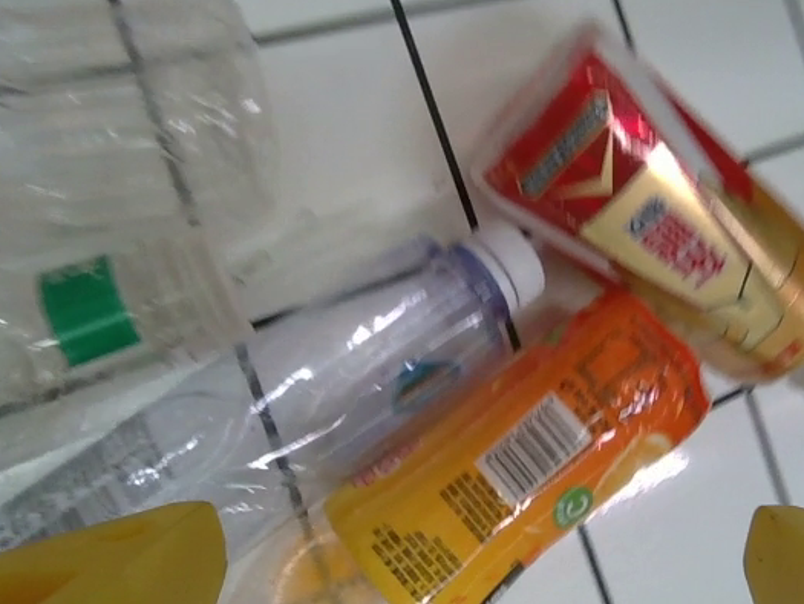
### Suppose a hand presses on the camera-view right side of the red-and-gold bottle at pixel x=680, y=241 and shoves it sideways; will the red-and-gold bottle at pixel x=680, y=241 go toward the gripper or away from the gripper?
Toward the gripper

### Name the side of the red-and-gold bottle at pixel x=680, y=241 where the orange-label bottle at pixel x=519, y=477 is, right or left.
Left

